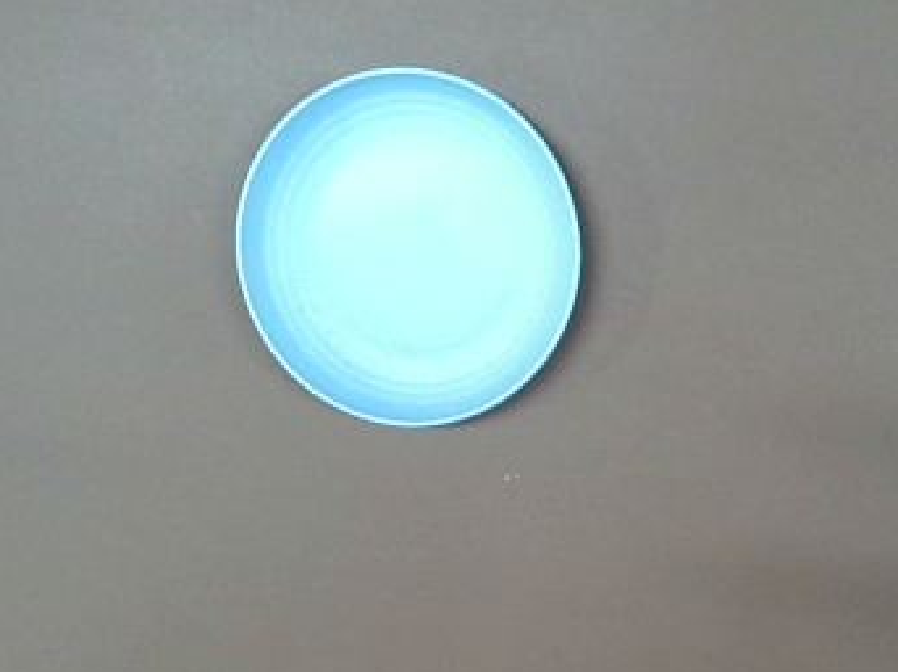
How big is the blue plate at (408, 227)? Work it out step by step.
Real size ~ 19.9 cm
Edges: (408, 69), (408, 423)
Size in the image = 423 - 69 = 354 px
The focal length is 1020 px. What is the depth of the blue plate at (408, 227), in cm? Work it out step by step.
Distance = focal length * real size / size in the image = 1020 * 19.9 / 354 = 57.3 cm
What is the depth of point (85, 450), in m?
0.649
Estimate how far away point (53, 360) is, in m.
0.637
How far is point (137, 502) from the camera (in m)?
0.654
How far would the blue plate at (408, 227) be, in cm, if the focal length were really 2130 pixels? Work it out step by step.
Distance = focal length * real size / size in the image = 2130 * 19.9 / 354 = 119.7 cm
